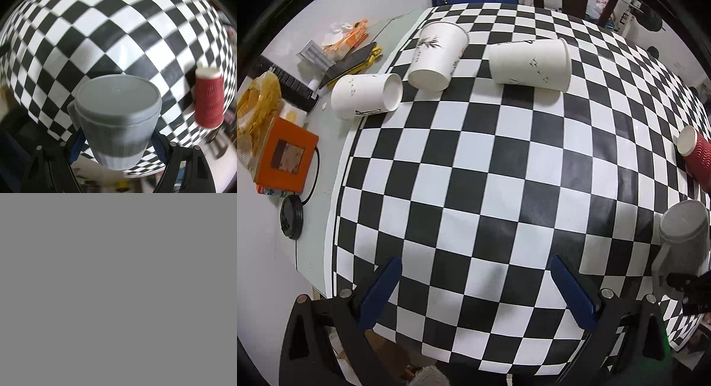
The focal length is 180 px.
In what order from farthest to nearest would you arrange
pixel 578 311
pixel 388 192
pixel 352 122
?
pixel 352 122
pixel 388 192
pixel 578 311

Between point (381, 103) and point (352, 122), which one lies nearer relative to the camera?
point (381, 103)

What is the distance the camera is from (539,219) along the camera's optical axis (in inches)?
7.03

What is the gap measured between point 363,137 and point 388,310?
245 millimetres

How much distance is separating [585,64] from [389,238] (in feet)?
1.276

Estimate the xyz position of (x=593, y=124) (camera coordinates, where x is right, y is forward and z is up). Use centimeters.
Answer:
(14.9, 18.1, 9.6)

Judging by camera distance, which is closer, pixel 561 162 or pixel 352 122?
pixel 561 162

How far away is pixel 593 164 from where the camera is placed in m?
0.176

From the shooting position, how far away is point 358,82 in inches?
6.39

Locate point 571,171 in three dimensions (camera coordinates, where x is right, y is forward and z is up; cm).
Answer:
(10.6, 17.9, 3.2)

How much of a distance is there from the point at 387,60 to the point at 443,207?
308 mm

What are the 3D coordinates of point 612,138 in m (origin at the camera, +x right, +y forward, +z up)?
(0.177, 0.175, 0.081)

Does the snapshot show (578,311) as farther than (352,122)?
No

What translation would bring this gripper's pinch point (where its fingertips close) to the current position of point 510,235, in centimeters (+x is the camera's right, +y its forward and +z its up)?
(3.6, 5.0, 0.0)

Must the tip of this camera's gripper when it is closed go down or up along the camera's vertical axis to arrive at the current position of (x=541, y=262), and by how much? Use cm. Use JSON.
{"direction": "down", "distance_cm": 2.9}

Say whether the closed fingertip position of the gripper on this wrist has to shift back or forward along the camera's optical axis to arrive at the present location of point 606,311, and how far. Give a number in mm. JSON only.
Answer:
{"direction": "back", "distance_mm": 79}

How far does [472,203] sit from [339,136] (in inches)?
10.23

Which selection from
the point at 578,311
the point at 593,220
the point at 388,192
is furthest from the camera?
the point at 388,192

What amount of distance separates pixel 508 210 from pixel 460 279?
89 mm

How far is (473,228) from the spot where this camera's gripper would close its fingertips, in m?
0.056

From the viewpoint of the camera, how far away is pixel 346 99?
16.8cm

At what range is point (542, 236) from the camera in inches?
6.94

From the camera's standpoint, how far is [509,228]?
0.181 meters

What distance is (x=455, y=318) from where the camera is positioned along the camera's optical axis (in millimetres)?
177

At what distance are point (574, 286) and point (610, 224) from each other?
140 mm

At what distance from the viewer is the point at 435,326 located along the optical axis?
17.8cm

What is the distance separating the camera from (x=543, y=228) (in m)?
0.177
